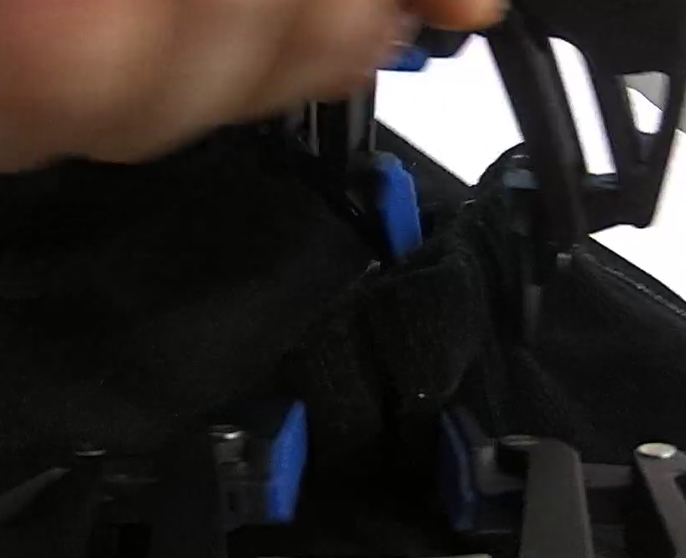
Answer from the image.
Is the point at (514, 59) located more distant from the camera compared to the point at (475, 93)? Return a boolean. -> False
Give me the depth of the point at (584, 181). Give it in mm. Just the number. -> 136
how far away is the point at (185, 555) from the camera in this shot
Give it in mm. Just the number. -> 64
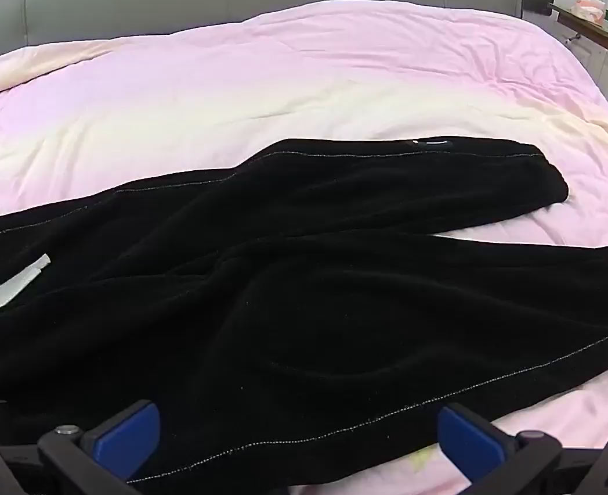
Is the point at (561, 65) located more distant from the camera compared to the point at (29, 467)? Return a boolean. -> True
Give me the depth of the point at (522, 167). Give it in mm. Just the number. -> 570
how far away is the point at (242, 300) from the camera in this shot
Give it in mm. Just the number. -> 397
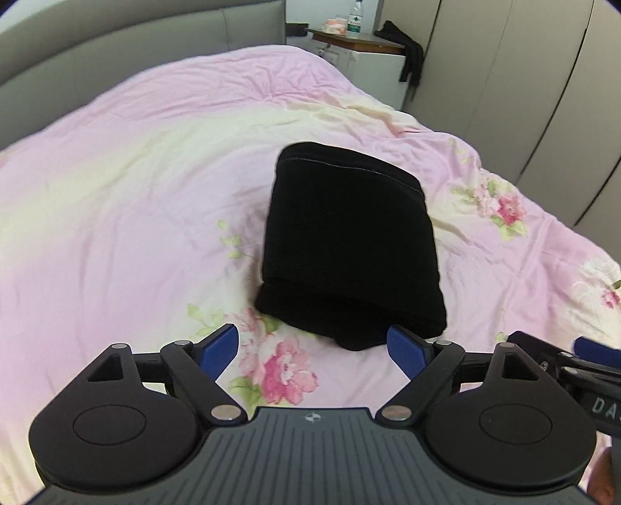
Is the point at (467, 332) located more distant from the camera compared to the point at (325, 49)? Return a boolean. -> False
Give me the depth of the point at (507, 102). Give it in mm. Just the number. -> 1089
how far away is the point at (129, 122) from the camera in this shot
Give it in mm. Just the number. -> 579
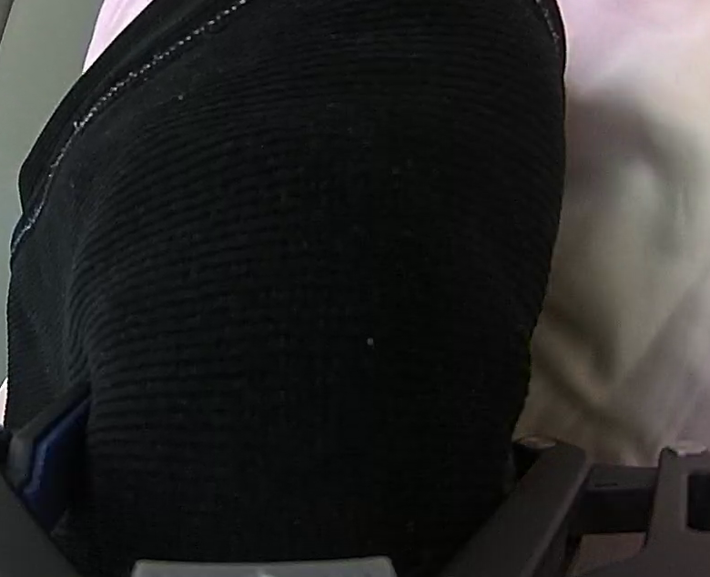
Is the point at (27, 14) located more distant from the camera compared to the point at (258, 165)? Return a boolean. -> True
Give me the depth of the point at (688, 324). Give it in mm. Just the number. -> 169
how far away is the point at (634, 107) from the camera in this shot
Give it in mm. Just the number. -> 199
